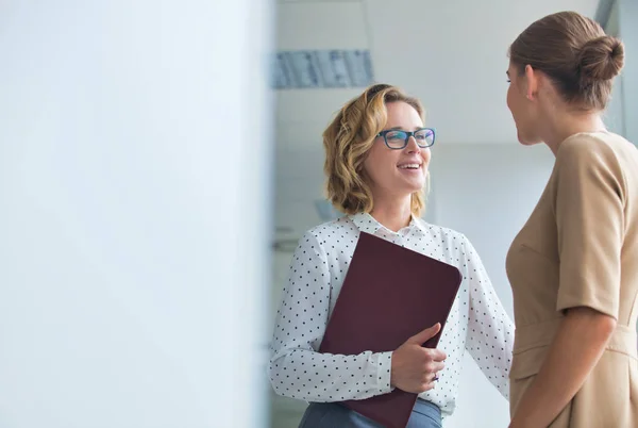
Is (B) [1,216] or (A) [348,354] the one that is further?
(A) [348,354]

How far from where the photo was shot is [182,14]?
1.96m

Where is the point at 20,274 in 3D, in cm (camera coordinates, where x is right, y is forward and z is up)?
(-46, 111, -9)

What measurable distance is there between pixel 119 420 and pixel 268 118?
7.63ft

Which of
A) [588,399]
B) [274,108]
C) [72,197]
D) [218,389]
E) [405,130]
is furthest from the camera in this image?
[274,108]

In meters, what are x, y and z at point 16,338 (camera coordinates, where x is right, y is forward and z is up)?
(-0.45, 1.09, -0.19)

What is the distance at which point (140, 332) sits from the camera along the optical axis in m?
1.57

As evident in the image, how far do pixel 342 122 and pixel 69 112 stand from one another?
0.68 m

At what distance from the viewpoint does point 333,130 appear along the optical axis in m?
1.74

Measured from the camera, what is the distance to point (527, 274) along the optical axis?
1.14m

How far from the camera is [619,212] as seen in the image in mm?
1032

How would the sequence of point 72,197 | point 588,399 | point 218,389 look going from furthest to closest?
point 218,389, point 72,197, point 588,399

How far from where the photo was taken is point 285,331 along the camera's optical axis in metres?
1.48

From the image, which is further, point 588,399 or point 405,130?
point 405,130

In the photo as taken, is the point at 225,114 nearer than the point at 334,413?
No

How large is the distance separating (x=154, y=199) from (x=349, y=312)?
56 cm

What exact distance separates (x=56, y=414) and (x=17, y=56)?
0.58 metres

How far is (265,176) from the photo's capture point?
134 inches

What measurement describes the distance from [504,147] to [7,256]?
11.5 feet

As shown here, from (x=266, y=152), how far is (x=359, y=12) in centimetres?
84

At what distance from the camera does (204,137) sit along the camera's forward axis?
2.09m

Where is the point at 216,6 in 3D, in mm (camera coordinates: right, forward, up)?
(-331, 2336, 668)

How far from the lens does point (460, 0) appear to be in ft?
11.1
